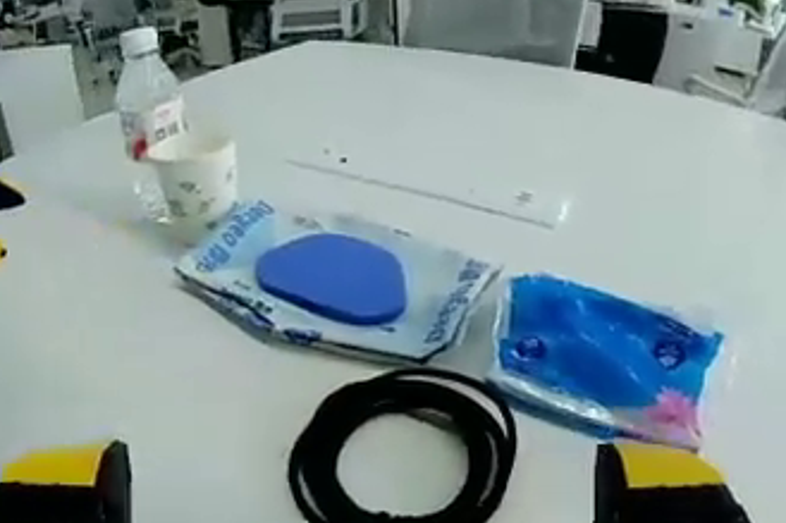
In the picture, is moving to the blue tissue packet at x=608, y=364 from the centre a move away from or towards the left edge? Away from
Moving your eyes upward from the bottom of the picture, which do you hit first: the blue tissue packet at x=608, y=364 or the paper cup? The blue tissue packet
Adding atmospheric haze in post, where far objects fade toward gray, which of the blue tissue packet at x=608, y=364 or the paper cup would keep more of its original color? The blue tissue packet
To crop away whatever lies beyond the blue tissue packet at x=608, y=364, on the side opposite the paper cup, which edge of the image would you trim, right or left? Right
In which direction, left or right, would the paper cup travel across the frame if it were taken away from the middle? Left
